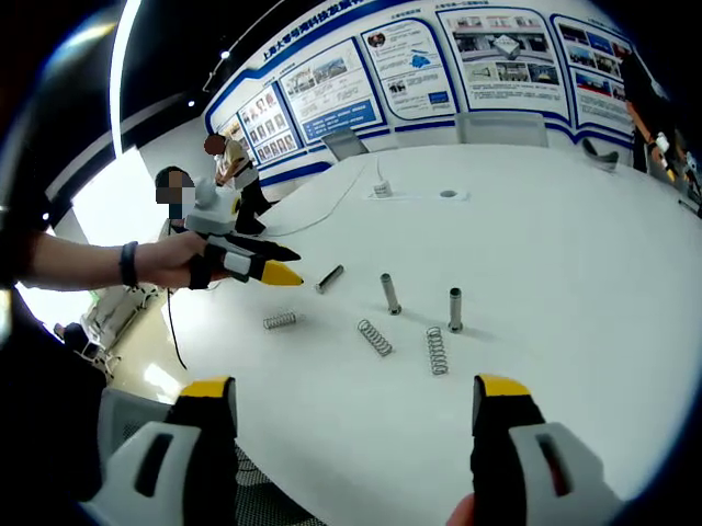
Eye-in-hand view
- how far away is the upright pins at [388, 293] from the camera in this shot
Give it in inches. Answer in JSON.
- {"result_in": 10.1}
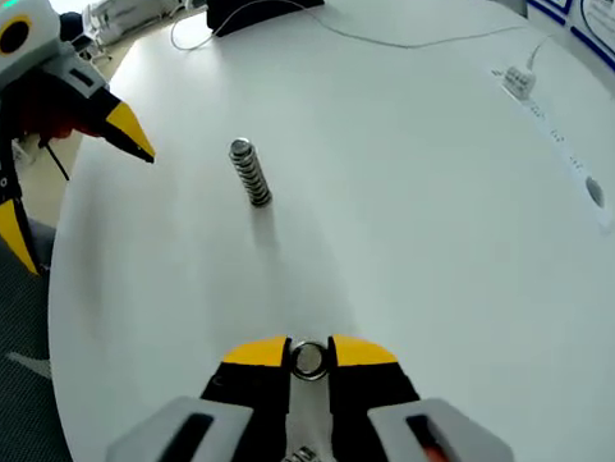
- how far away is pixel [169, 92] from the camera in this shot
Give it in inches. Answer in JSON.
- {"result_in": 11.0}
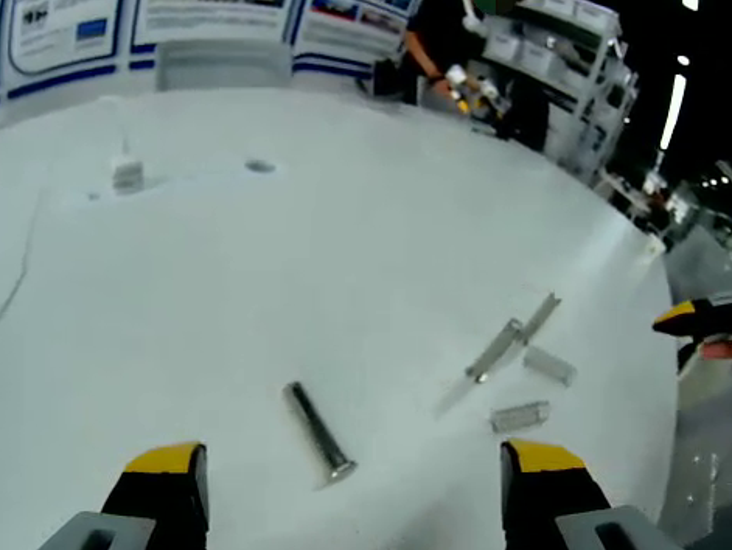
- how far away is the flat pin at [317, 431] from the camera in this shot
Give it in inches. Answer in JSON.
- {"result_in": 6.2}
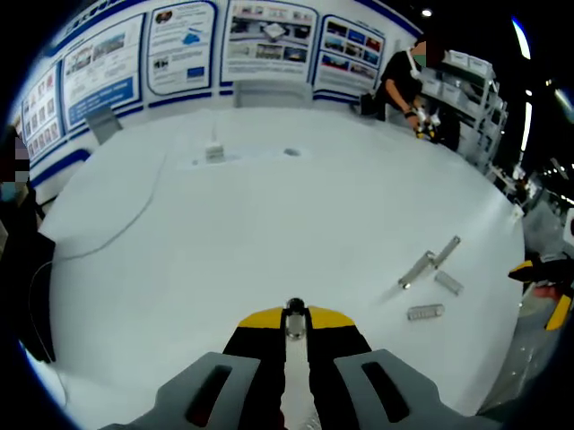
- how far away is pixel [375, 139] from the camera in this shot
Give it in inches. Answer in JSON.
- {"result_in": 24.8}
